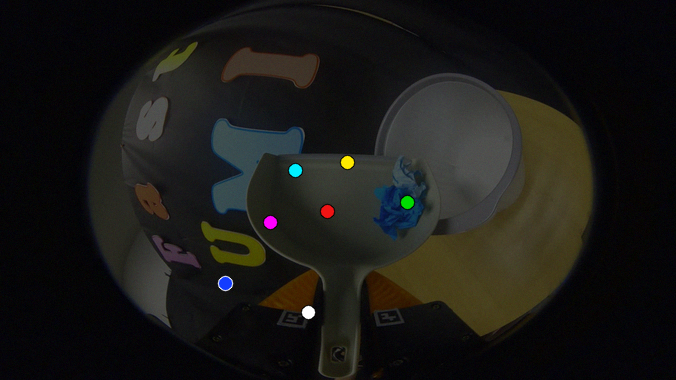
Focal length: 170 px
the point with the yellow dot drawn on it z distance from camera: 7.5 inches.
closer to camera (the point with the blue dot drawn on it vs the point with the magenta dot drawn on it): The point with the magenta dot drawn on it.
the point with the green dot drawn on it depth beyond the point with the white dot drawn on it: 2.6 inches.
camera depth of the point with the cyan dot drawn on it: 7.6 inches.
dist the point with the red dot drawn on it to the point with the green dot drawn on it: 3.2 inches.
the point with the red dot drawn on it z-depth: 6.8 inches.
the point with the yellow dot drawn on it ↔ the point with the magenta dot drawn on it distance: 4.4 inches.
